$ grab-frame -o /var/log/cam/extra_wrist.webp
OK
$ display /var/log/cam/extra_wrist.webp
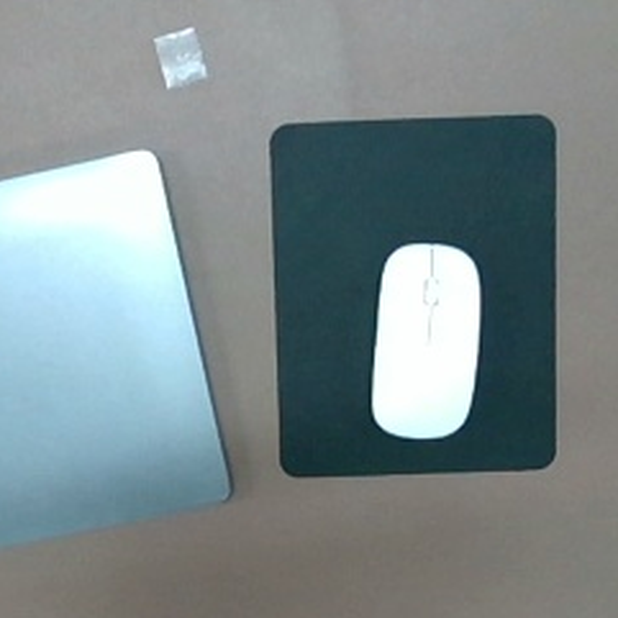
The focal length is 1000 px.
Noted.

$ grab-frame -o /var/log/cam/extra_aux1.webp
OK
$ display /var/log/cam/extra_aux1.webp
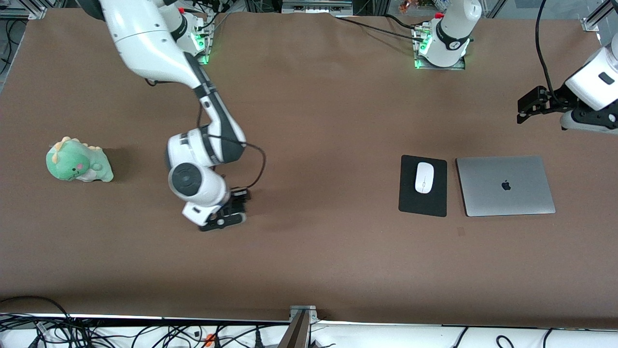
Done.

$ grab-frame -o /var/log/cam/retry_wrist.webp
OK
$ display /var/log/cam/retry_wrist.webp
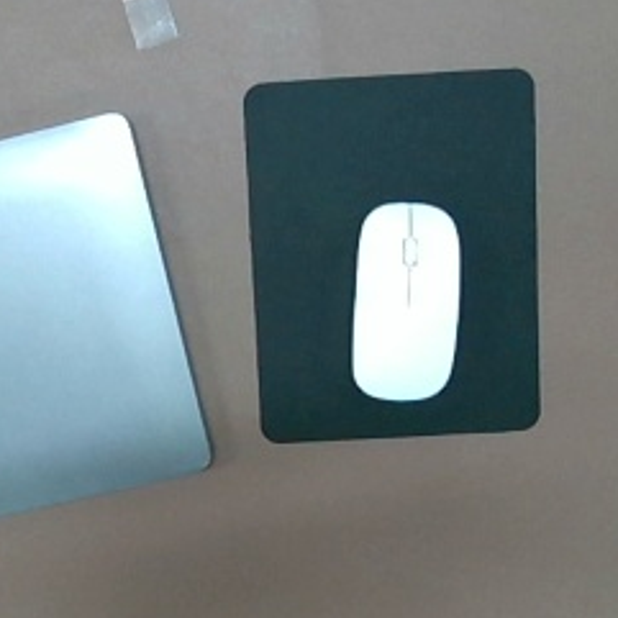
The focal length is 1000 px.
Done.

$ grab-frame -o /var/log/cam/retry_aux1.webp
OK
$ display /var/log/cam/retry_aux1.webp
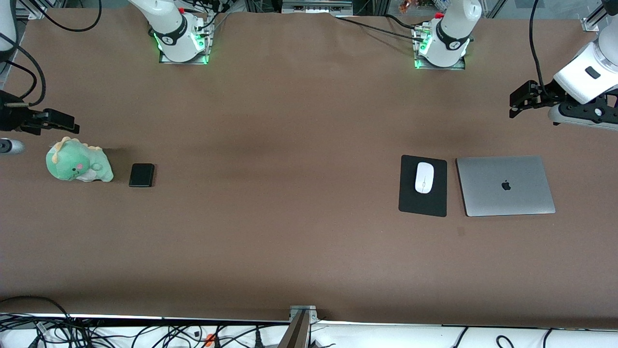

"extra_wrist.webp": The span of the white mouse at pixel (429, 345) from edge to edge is 2.3 in.
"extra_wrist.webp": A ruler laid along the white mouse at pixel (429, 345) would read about 4.5 in.
